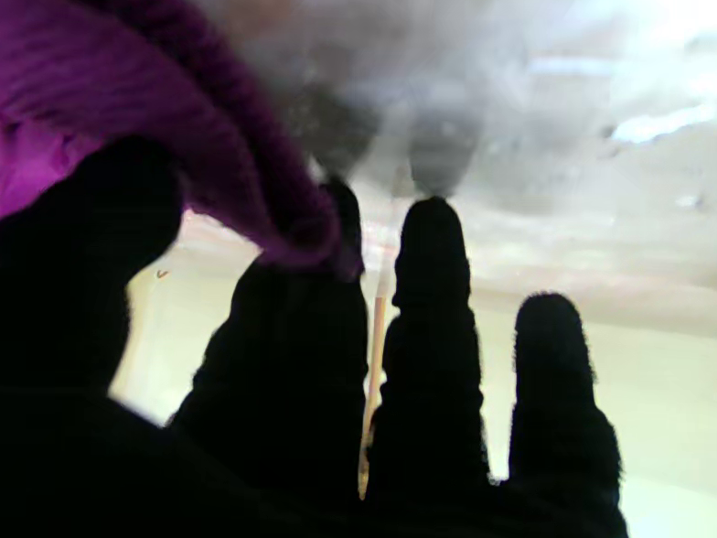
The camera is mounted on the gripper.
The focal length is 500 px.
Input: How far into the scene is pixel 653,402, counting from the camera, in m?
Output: 0.454 metres
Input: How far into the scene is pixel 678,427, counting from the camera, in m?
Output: 0.450 metres
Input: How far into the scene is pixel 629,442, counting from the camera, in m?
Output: 0.458 metres
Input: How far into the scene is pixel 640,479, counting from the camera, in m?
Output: 0.456 metres
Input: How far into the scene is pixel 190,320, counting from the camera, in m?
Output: 0.574 metres
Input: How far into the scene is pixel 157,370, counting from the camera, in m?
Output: 0.573 metres
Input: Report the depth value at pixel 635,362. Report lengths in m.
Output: 0.453 metres
